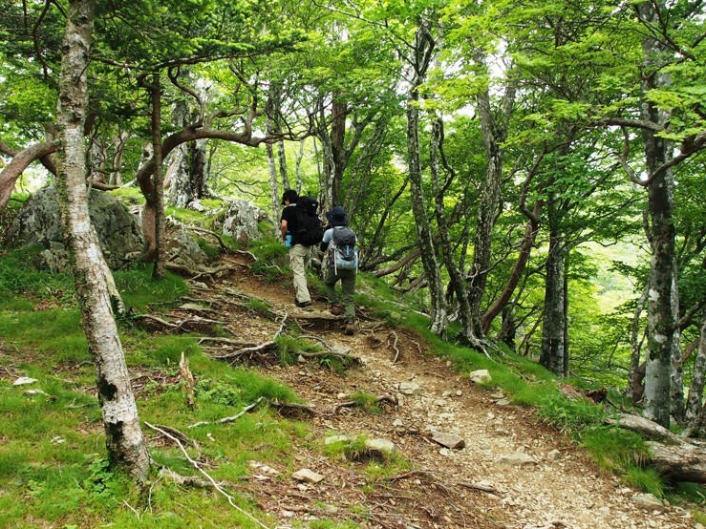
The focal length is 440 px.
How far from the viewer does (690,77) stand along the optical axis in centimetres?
678

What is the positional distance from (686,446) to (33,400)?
29.0ft

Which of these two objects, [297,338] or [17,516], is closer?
[17,516]

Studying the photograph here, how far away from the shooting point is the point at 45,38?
22.4 ft

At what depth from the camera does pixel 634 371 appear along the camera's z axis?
603 inches

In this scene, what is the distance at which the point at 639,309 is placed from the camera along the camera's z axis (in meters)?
14.4

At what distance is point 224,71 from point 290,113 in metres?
3.76

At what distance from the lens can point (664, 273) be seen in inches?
371

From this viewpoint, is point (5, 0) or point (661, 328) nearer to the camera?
point (5, 0)

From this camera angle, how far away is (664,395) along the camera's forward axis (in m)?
9.46

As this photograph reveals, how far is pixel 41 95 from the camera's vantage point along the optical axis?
11.0 metres

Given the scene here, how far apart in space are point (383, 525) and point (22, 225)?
35.9 feet

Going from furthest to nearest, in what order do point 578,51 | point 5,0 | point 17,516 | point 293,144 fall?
point 293,144, point 578,51, point 5,0, point 17,516

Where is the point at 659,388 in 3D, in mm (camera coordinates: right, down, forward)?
(5857, 2352, 9452)

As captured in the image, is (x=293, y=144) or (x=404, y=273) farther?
(x=293, y=144)

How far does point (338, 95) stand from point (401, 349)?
7.54m

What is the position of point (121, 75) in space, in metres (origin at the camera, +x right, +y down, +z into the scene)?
(-5.00, -4.08, 8.79)

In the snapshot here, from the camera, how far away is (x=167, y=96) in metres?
12.5

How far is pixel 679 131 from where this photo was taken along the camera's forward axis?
7290 millimetres

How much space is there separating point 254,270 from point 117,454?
32.1ft

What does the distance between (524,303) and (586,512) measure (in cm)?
2108

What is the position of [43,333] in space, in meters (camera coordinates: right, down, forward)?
(-5.29, 1.18, 7.05)

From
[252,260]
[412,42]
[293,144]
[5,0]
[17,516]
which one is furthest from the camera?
[293,144]
